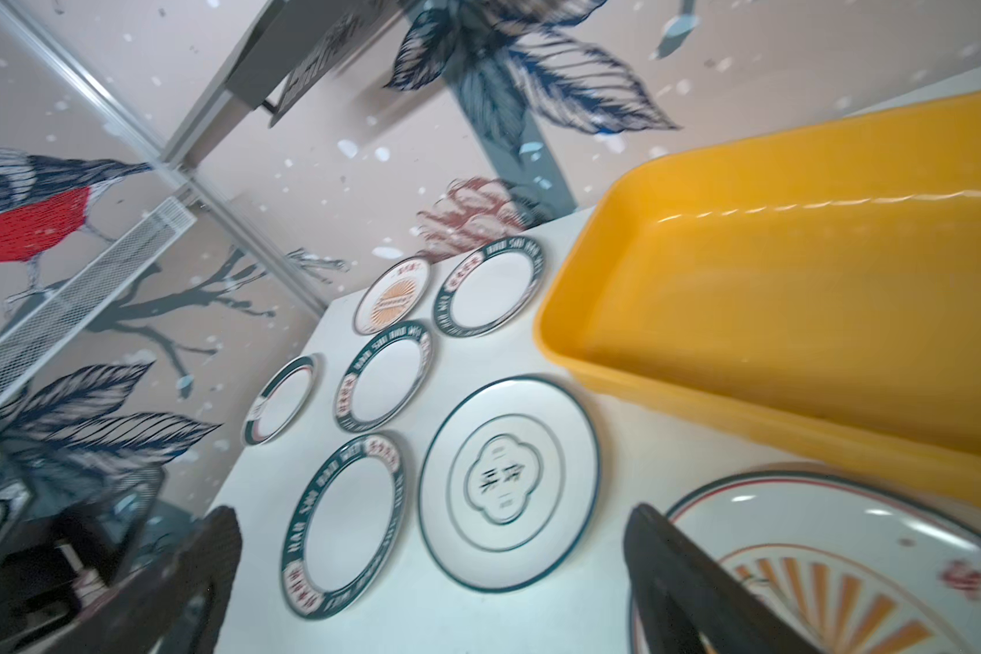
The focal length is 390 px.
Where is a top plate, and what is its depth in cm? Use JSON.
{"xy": [394, 295], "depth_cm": 72.5}
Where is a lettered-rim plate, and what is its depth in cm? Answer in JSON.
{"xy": [313, 604], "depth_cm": 39.2}
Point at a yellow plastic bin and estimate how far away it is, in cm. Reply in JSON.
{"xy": [769, 297], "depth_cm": 30.9}
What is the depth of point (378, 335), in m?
0.645
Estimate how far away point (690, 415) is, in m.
0.276
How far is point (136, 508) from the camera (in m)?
0.286
